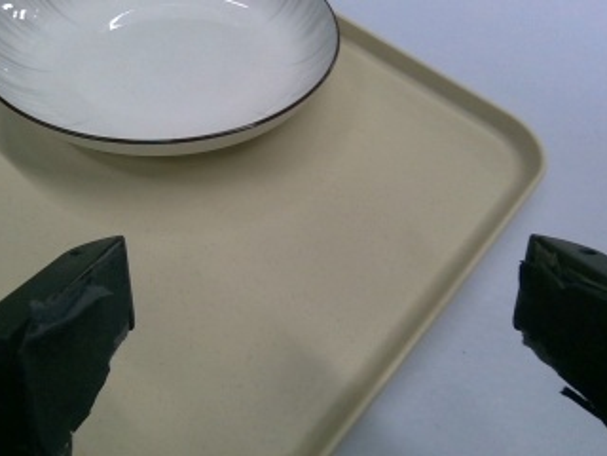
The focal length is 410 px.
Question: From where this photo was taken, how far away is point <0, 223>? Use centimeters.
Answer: approximately 17.2 cm

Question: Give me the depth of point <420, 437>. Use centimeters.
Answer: approximately 14.8 cm

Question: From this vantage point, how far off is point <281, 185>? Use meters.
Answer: approximately 0.200 m

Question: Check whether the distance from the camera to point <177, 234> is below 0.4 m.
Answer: yep

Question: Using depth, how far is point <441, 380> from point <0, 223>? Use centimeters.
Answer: approximately 19.3 cm

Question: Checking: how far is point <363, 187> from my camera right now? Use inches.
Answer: approximately 8.1 in

